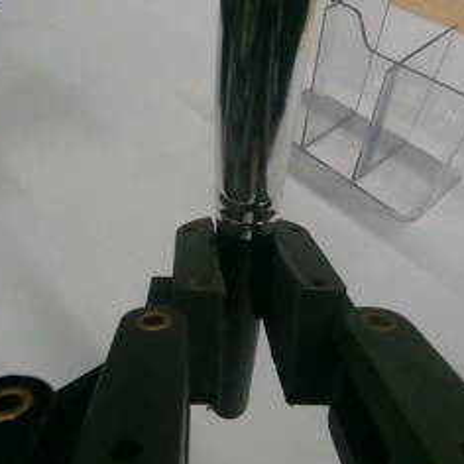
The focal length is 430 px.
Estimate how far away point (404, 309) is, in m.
0.217
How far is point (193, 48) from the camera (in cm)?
36.9
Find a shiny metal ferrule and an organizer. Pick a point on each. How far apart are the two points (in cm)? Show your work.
Shiny metal ferrule: at (264, 38), depth ≈ 6.7 cm
Organizer: at (417, 122), depth ≈ 20.3 cm
Gap across the image ≈ 9.7 cm
Depth gap = 20.3 - 6.7 = 13.6 cm
Distance = √(gap across the image² + depth gap²) = √(9.7² + 13.6²) = 16.7 cm
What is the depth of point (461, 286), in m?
0.222
